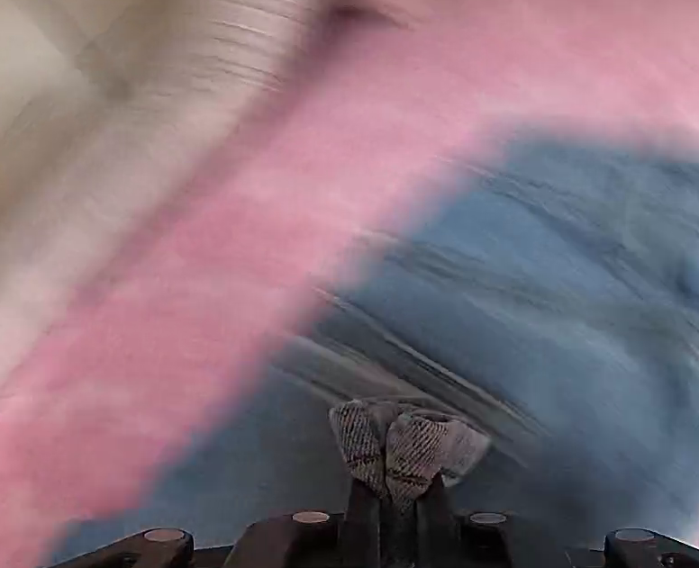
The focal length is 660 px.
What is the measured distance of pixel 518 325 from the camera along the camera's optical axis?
0.734 ft

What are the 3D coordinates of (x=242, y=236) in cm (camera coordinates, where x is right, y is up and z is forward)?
(-9.7, 4.4, 59.9)

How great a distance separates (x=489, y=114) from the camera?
1.509ft

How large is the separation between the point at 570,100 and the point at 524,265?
21.7cm

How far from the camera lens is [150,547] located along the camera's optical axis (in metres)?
0.083

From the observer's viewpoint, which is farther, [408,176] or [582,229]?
[408,176]

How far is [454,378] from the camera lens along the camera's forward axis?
22.9 centimetres

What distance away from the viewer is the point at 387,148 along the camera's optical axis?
0.531m

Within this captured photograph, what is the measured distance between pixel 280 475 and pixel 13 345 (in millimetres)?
610

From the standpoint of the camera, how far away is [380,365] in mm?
254

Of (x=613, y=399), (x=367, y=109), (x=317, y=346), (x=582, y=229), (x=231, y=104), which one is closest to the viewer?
(x=613, y=399)

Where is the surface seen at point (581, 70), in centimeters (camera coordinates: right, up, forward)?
(15.7, 14.9, 42.1)

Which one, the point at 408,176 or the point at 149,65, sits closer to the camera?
the point at 408,176

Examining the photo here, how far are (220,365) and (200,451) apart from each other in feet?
0.510

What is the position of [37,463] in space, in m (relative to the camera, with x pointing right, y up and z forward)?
(-0.300, -0.166, 0.570)

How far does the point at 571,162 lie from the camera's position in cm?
23.4

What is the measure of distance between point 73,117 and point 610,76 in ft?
6.386

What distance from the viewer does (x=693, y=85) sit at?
323mm

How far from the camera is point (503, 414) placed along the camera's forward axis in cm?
20.8

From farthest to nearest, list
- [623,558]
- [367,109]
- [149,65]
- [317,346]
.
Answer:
[149,65] > [367,109] > [317,346] > [623,558]

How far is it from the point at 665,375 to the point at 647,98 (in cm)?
22.9

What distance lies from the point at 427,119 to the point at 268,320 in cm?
20.6

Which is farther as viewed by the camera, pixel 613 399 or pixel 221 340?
pixel 221 340
